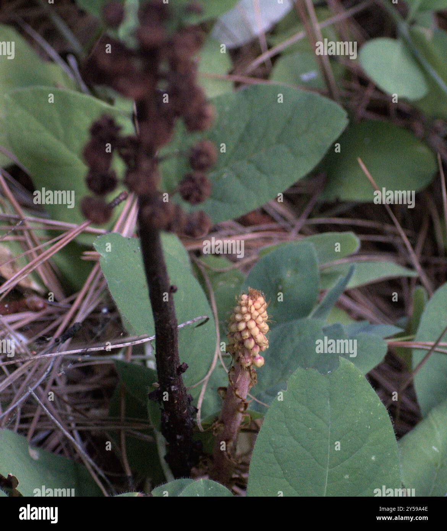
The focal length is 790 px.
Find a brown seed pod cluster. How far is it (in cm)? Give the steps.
Position in the image: (248, 329)
Edges: (246, 366), (251, 288)
Apparent span = √((251 - 246)² + (366 - 288)²) = 78 px
Physical span ≈ 2.7 cm
Distance = focal length · physical span / apparent span = 790 · 2.7 / 78 = 27.3 cm
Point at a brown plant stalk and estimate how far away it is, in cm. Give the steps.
Position in the image: (238, 378)
Edges: (219, 482), (255, 289)
Apparent span = √((255 - 219)² + (482 - 289)²) = 196 px
Physical span ≈ 7.0 cm
Distance = focal length · physical span / apparent span = 790 · 7.0 / 196 = 28.2 cm
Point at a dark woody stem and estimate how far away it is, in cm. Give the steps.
Position in the image: (168, 356)
Edges: (140, 216), (183, 476)
Apparent span = √((183 - 140)² + (476 - 216)²) = 264 px
Physical span ≈ 9.0 cm
Distance = focal length · physical span / apparent span = 790 · 9.0 / 264 = 26.9 cm
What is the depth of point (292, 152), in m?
0.385
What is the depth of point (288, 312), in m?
0.347
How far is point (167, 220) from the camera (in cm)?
21.5
